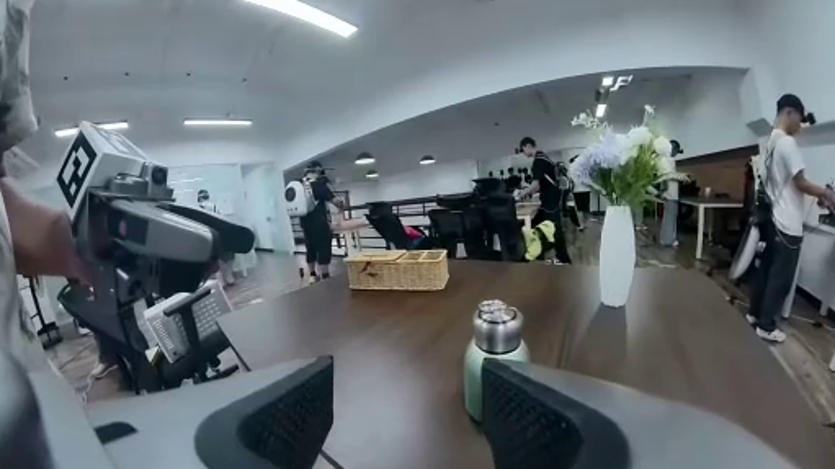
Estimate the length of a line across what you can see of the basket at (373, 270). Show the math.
Physical size ≈ 30.2 cm
Opposite edges: (348, 270), (446, 270)
Size in the image = 446 - 348 = 98 px
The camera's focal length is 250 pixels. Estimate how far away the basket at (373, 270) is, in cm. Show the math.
Distance from the camera = focal length · physical size / size in the image = 250 · 30.2 / 98 = 77.0 cm
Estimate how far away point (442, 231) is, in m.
2.272
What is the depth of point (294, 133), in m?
4.754
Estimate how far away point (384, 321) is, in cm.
53.8
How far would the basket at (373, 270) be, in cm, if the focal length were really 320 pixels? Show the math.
Distance from the camera = focal length · physical size / size in the image = 320 · 30.2 / 98 = 98.6 cm
